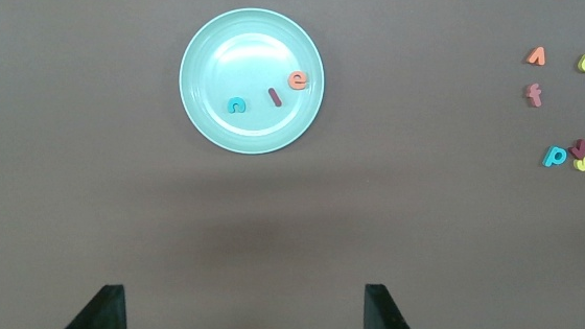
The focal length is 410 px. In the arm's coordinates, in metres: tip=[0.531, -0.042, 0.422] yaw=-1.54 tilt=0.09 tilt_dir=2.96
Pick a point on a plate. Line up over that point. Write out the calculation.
Plate: at (239, 96)
Where the gripper would land: (269, 133)
Error right in the picture: about -0.042 m
Error up in the picture: about 0.053 m
Picture right, in the arm's axes = (cos(yaw), sin(yaw)) = (cos(-1.54), sin(-1.54)) = (0.031, -1.000)
Picture up, in the arm's axes = (-sin(yaw), cos(yaw)) = (1.000, 0.031)
Move = error right * picture right + error up * picture up = -0.042 * (0.031, -1.000) + 0.053 * (1.000, 0.031) = (0.052, 0.044) m
New position = tip + move = (0.531, -0.042) + (0.052, 0.044) = (0.583, 0.002) m
Length of the move = sqrt(0.052^2 + 0.044^2) = 0.068 m
Lined up before moving (within 0.02 m)? 0.068 >= 0.02, so no
